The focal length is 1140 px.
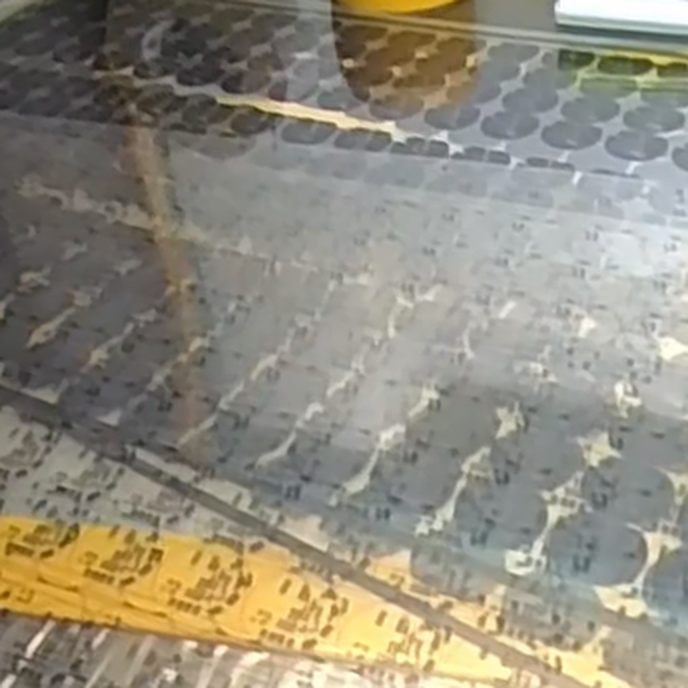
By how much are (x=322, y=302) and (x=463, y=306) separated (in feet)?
0.175

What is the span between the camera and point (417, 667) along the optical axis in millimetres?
306

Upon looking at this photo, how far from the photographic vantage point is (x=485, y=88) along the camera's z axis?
1.828ft

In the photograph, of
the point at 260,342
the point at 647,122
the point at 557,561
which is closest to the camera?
the point at 557,561

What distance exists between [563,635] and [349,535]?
0.223 feet

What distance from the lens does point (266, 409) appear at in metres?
0.389

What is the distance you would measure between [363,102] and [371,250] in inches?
5.12

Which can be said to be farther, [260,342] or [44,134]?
[44,134]

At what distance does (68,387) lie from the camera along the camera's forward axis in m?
0.407

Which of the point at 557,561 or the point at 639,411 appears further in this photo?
the point at 639,411

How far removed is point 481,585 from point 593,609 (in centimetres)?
3.1

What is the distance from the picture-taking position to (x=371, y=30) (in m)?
0.624

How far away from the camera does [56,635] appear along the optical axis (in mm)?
325

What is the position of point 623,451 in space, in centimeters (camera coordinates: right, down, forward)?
(8.6, 3.3, 35.9)

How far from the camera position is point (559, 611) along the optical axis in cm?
31.5

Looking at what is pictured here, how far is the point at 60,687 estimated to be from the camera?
1.023 feet

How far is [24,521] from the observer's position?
36.0 centimetres

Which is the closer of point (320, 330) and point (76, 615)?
point (76, 615)

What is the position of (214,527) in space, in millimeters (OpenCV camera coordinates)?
(-39, 55, 351)

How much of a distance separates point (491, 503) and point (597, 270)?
0.123 metres

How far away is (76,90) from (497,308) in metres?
0.299

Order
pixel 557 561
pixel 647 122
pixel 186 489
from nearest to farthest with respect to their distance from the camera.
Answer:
pixel 557 561, pixel 186 489, pixel 647 122

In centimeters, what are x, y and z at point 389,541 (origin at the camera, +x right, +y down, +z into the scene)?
(1.3, 5.7, 33.9)
